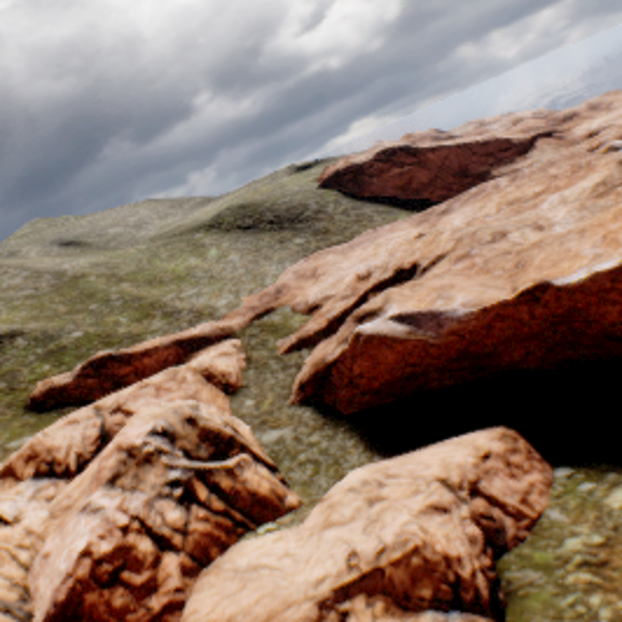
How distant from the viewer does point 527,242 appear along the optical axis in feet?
187

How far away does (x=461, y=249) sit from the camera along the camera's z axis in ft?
191

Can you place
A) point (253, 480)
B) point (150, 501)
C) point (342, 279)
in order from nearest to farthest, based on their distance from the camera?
point (150, 501) < point (253, 480) < point (342, 279)

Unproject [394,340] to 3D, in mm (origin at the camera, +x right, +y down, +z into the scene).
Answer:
(4799, 1506, 49195)

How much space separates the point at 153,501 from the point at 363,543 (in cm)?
1063

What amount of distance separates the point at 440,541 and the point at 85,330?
4425cm

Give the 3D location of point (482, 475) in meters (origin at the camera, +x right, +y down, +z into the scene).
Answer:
(8.06, 7.75, 40.92)

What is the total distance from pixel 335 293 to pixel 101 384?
21.2m

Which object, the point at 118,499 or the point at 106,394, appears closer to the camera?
the point at 118,499

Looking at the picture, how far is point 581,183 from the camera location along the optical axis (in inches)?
2736

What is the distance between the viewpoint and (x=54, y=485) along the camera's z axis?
4676cm

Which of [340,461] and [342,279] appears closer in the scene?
[340,461]

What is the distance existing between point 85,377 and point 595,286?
123 ft

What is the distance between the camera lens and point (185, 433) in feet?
144

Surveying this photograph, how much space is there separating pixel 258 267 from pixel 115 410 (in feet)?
98.6

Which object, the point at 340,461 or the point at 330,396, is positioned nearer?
the point at 340,461

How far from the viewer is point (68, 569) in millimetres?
35218

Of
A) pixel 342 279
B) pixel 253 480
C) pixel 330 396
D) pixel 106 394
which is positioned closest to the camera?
pixel 253 480

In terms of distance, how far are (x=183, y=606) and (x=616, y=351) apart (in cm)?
3037

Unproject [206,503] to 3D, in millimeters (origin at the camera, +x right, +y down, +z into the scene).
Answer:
(-5625, 9598, 40139)

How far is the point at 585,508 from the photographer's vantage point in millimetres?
40606

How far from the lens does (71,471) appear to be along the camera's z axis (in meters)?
47.7

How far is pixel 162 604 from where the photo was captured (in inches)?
1417
